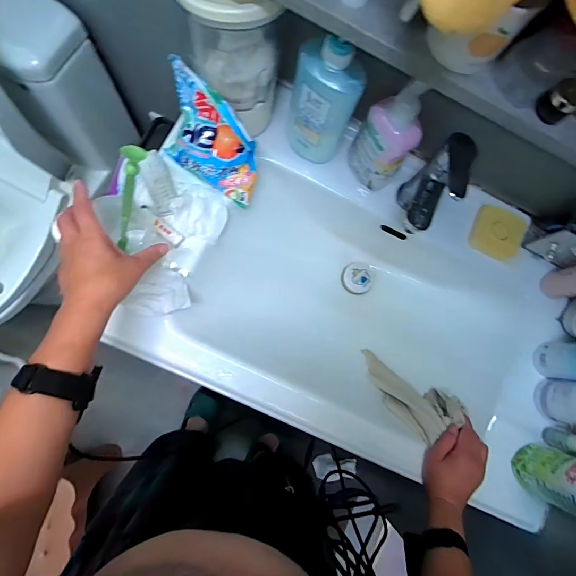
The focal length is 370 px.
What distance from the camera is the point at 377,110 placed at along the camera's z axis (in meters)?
0.51

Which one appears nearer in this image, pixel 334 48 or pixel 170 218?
pixel 334 48

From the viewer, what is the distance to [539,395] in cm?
59.3

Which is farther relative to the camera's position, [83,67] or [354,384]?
[83,67]

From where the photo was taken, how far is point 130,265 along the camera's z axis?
454 millimetres

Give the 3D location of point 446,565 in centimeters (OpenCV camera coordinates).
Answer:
(19.3, 33.7, 44.0)

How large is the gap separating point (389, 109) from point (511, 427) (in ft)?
1.85

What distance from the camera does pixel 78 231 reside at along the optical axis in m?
0.44

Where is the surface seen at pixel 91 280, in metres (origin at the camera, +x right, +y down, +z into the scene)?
(-0.208, -0.008, 0.413)

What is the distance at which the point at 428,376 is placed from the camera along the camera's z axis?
2.319ft

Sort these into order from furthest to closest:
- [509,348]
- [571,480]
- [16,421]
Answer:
1. [509,348]
2. [571,480]
3. [16,421]

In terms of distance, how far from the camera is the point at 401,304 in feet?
2.45

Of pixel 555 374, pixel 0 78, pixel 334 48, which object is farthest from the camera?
pixel 0 78

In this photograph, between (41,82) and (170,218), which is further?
(41,82)

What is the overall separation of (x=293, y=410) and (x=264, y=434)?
0.77m

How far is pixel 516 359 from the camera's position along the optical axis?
62.5 cm

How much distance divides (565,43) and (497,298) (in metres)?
0.44

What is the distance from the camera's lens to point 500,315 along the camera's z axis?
643mm

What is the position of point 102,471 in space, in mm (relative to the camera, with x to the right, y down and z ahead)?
(-514, 511, 1078)

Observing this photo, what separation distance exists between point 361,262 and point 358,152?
0.821 ft

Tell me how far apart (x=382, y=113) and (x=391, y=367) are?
482mm

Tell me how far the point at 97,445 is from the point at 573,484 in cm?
124.1

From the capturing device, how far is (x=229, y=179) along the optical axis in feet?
1.92
